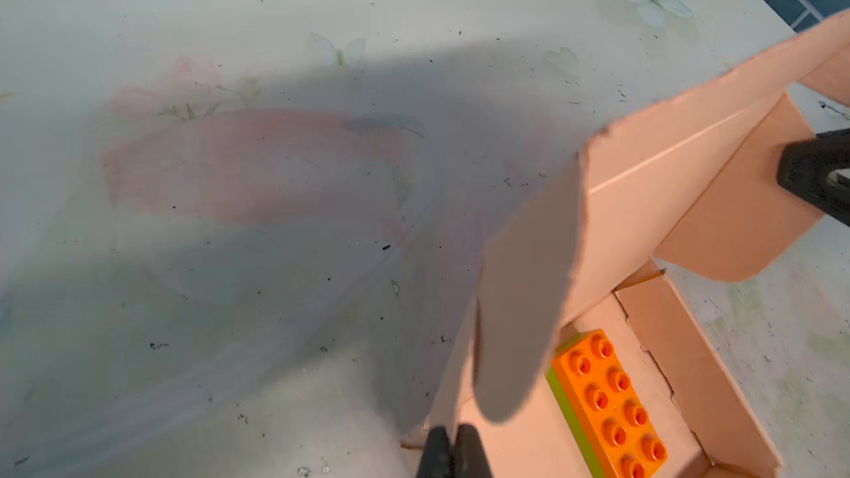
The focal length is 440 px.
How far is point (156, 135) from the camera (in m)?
0.252
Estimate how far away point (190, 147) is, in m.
0.255
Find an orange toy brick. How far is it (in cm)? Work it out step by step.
Position in the image: (621, 446)
Opposite edges: (572, 432), (637, 399)
Size in the image = sqrt((637 - 572)^2 + (432 - 399)^2) = 73 px
Real size ≈ 3.6 cm
Depth = focal length * real size / size in the image = 440 * 3.6 / 73 = 21.7 cm
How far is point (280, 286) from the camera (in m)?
0.229
